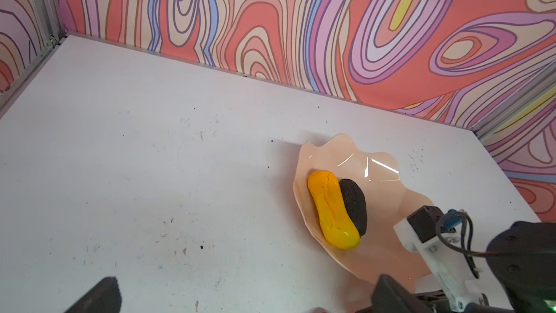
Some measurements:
Considering only the image's vertical axis, the way the peach-pink fruit bowl at 341,152 lies from the yellow elongated fruit at 330,207 is up.
Looking at the gripper, you'd find the yellow elongated fruit at 330,207 off to the right in this shot.
The correct sideways move for the gripper to line up with the peach-pink fruit bowl at 341,152 is to the right.
